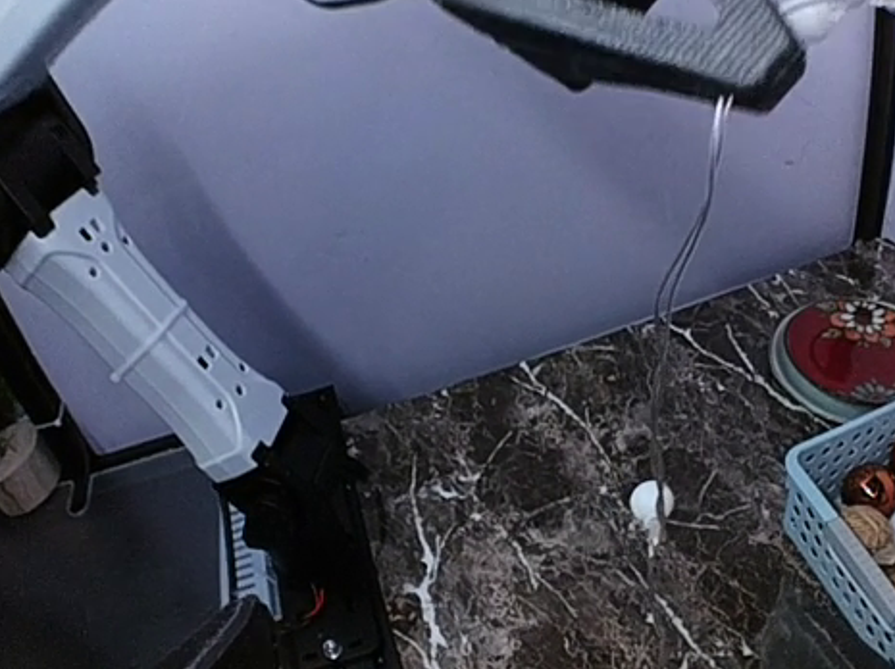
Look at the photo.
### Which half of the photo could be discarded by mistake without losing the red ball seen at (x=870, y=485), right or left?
Left

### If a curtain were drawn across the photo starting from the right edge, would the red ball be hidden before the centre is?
Yes

